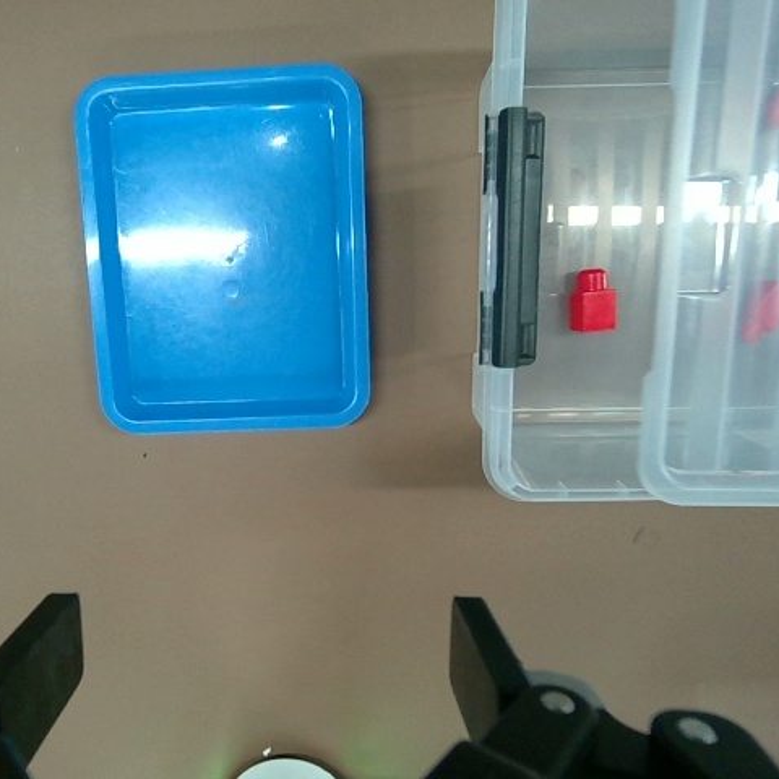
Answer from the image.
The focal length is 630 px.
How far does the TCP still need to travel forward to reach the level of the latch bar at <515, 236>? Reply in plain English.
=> 29 centimetres in the pointing direction.
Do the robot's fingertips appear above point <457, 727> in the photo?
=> Yes.
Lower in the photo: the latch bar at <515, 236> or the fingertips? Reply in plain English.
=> In the photo, the fingertips appear lower than the latch bar at <515, 236>.
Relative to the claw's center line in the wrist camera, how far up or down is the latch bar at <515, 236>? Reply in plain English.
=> 15 centimetres up in the wrist view.
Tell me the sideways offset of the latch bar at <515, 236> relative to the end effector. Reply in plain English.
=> It's 16 centimetres right.
